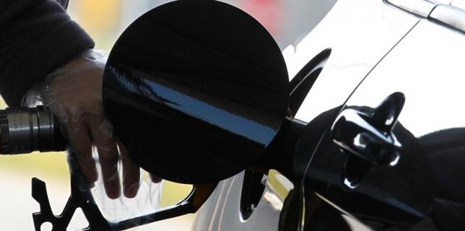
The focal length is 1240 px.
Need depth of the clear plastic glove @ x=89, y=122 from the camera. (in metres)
1.37

